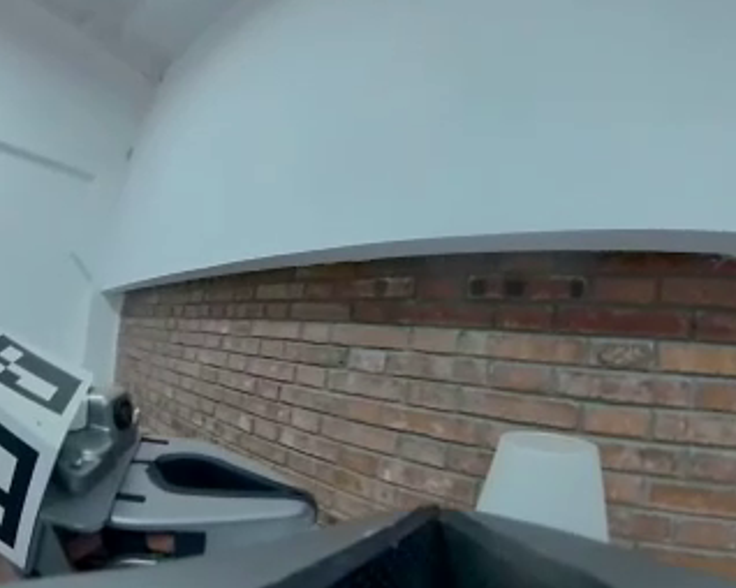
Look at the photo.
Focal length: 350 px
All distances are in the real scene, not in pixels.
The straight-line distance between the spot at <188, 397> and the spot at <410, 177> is 119 cm.
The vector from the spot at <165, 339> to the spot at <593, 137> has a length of 174 cm.
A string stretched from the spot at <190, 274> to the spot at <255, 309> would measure 31 cm.
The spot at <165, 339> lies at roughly 156 cm from the camera.
